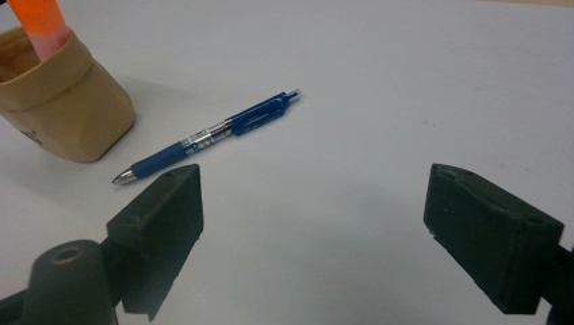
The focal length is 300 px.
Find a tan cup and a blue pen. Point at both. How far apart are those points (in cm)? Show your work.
Tan cup: at (58, 102), depth: about 18.5 cm
Blue pen: at (206, 137), depth: about 21.1 cm
Difference in the image plane: about 9.0 cm
Depth difference = 21.1 - 18.5 = 2.6 cm
Distance = sqrt(difference in the image plane^2 + depth difference^2) = sqrt(9.0^2 + 2.6^2) = 9.4 cm
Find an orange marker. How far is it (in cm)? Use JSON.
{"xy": [42, 20], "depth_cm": 16.6}
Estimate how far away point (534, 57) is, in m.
0.22
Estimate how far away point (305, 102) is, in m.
0.23
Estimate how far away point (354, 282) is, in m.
0.15
